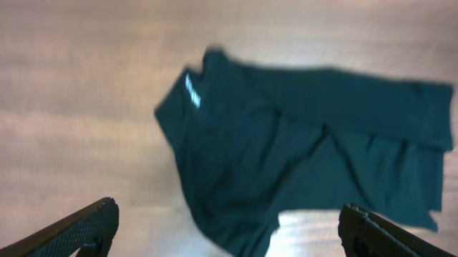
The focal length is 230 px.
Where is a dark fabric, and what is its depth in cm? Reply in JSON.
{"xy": [318, 138], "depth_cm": 46.2}
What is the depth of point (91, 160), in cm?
46.5
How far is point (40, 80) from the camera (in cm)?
48.1
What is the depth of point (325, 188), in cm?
45.2
